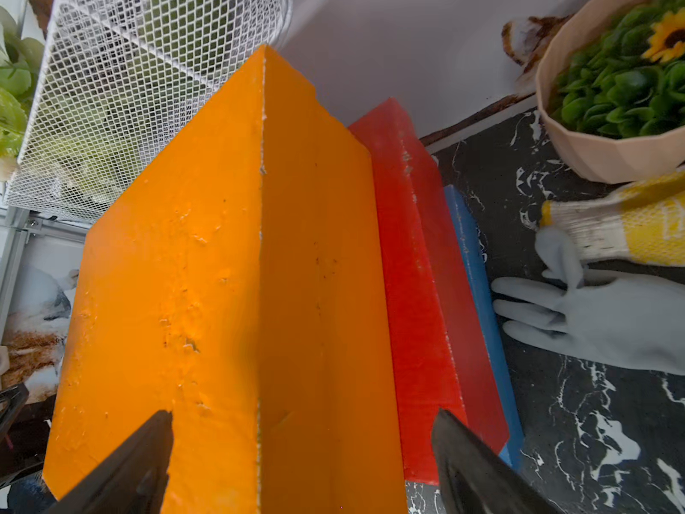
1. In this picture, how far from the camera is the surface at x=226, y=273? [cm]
12.6 centimeters, roughly.
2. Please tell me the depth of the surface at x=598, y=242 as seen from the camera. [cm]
It's 33.2 centimeters away.
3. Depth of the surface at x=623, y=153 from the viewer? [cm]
The depth is 26.5 centimeters.
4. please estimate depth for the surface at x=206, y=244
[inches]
That's 5.5 inches.
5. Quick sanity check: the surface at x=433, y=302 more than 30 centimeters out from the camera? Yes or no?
no
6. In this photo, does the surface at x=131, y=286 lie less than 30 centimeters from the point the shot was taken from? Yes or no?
yes
